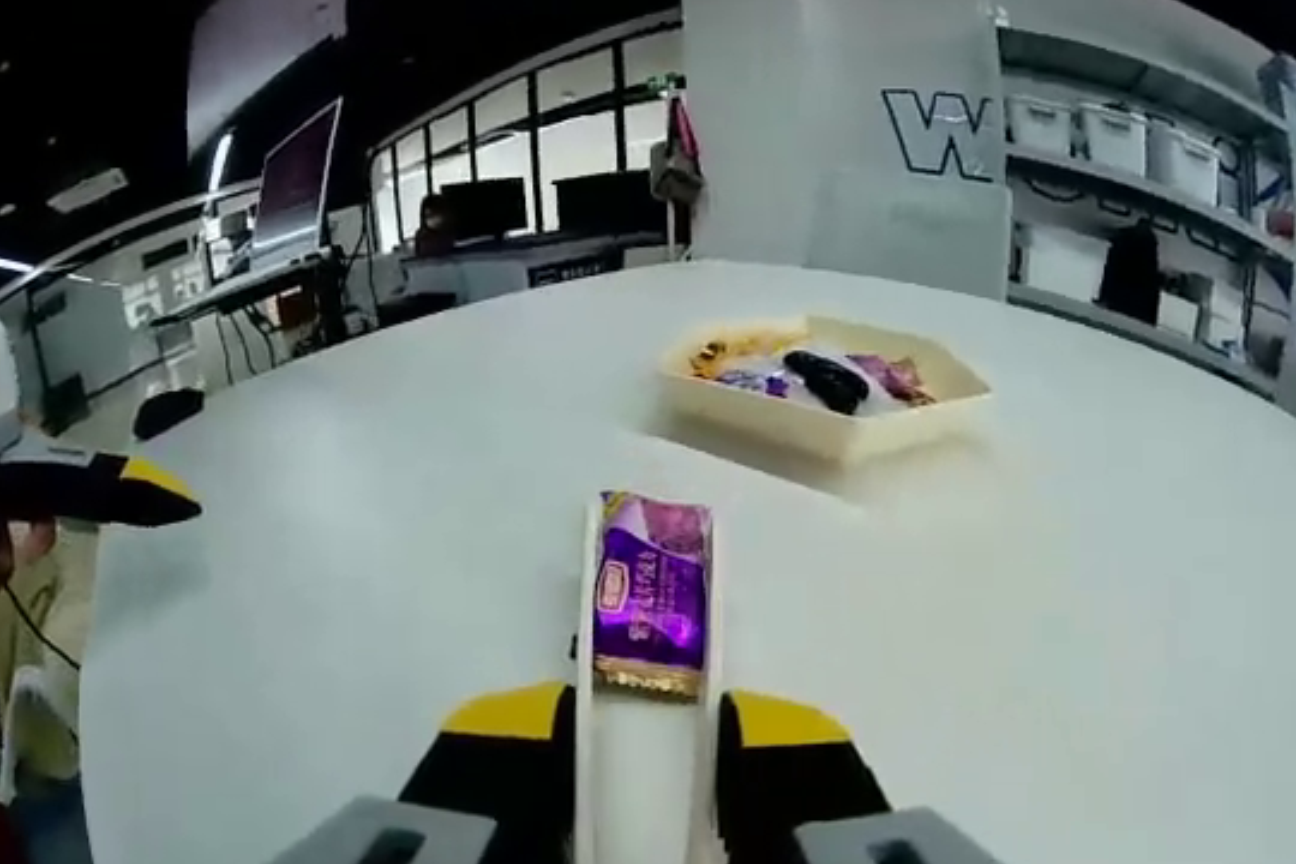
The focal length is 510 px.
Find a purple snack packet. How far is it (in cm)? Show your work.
Position in the image: (654, 543)
Edges: (594, 590), (706, 599)
Size in pixels = √((706 − 594)² + (599 − 590)²) = 112 px
True size ≈ 3.1 cm
Distance from the camera = focal length × true size / size in pixels = 510 × 3.1 / 112 = 14.1 cm
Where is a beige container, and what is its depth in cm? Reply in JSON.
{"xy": [841, 438], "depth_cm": 20.9}
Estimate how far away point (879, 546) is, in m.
0.180
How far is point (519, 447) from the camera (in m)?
0.272
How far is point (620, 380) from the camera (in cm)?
36.1
